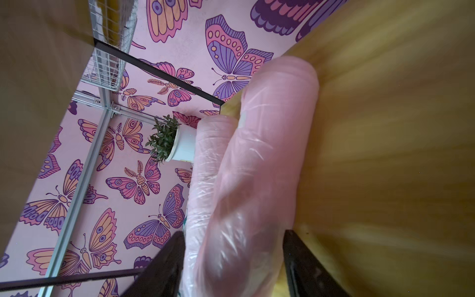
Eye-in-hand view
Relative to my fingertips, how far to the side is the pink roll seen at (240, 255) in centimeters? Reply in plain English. The sideways correction needed to align the end effector with the pink roll seen at (240, 255) is 0.3 centimetres right.
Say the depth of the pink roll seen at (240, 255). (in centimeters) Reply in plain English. From where the picture was taken, the pink roll seen at (240, 255) is about 8.1 centimetres away.
